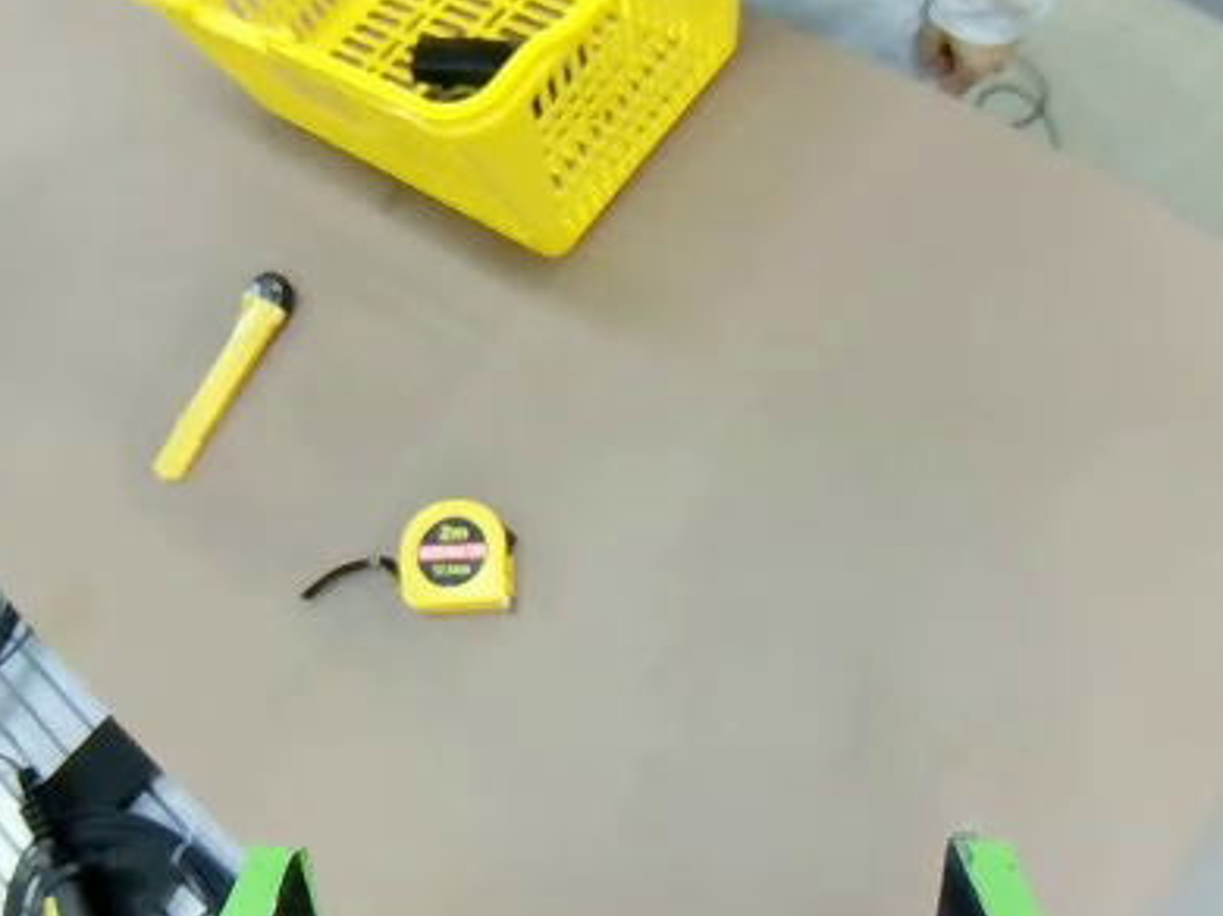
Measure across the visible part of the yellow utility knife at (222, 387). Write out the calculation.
True size ≈ 14.3 cm
Edges: (172, 482), (281, 277)
Size in pixels = sqrt((281 - 172)^2 + (482 - 277)^2) = 232 px
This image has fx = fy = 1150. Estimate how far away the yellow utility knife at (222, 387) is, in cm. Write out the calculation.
Depth = focal length * true size / size in pixels = 1150 * 14.3 / 232 = 70.9 cm
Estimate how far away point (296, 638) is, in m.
0.619
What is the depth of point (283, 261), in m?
0.703
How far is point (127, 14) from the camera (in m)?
0.833
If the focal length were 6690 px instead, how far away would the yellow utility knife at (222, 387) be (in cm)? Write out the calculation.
Depth = focal length * true size / size in pixels = 6690 * 14.3 / 232 = 412.4 cm
